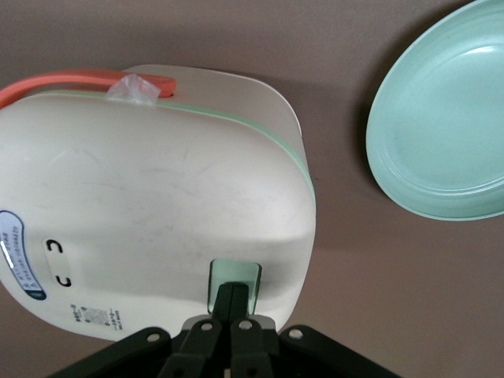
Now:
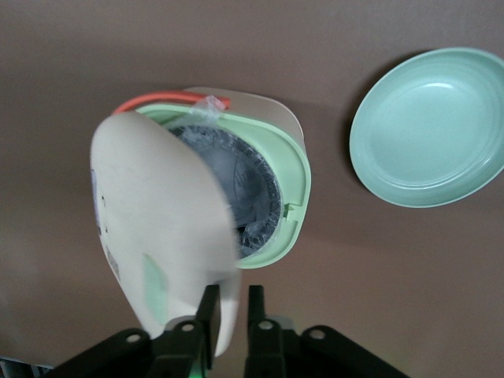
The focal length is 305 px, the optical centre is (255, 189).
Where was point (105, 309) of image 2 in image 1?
[74, 338]
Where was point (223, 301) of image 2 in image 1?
moved
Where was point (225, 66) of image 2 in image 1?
[187, 33]
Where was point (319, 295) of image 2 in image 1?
[325, 321]
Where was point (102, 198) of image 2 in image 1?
moved
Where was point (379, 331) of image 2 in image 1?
[399, 358]
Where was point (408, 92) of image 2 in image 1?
[450, 61]
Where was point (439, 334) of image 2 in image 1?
[473, 361]
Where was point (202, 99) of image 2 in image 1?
[120, 80]
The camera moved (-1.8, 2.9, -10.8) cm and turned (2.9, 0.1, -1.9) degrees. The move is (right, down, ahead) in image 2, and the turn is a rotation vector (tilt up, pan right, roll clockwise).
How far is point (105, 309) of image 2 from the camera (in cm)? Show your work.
Same point in image 1: (74, 338)
Lens distortion: small
Without the rotation = (74, 338) rotated by (-2.9, -0.1, 1.9) degrees = (63, 351)
Shift in x = 63 - 105 = -42 px
Pixels from centre = 63 - 255 = -192 px
Depth = (focal length × move right - pixels from centre × move ahead) / shift = (305 × (-1.8) - (-192) × (-10.8)) / (-42) = (-549 - 2073.6) / (-42) = -2622.6 / (-42) = 62.4 cm
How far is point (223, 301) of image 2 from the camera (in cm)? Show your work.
Same point in image 1: it moved, so can't triangulate
Estimated depth ≈ 16.4 cm
